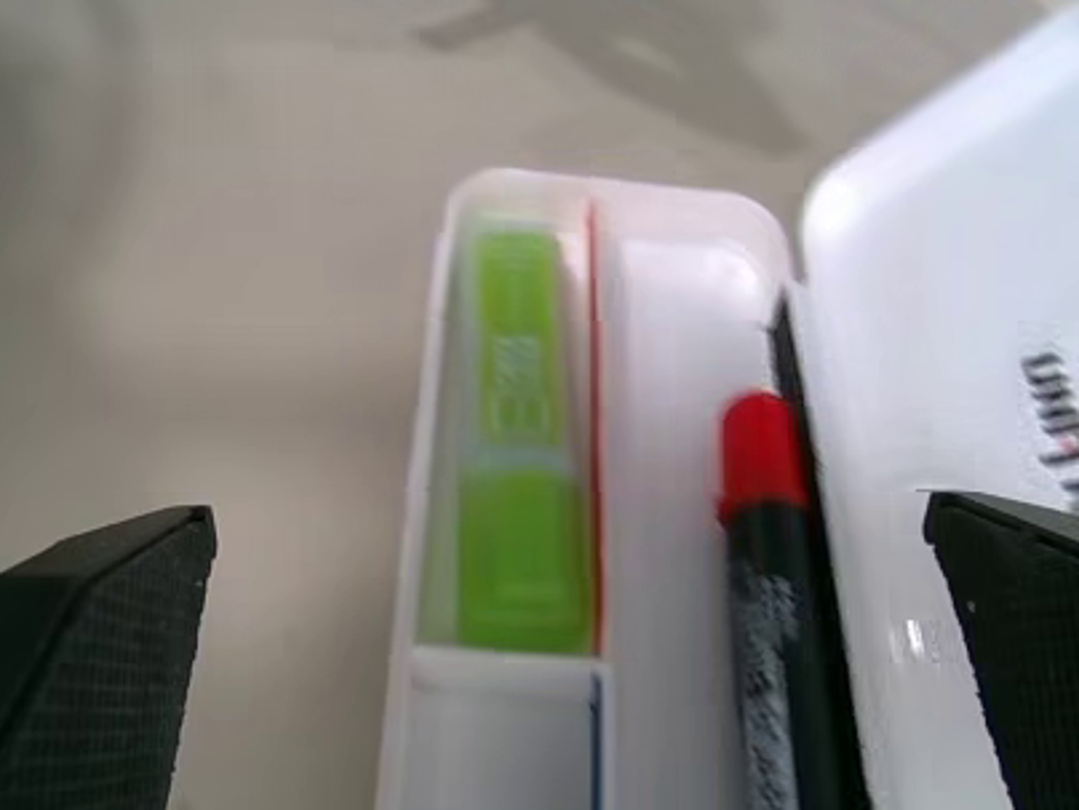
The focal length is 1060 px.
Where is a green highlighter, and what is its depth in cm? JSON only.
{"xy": [524, 597], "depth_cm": 20.7}
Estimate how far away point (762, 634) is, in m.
0.200
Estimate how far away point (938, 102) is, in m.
0.246
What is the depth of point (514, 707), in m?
0.203
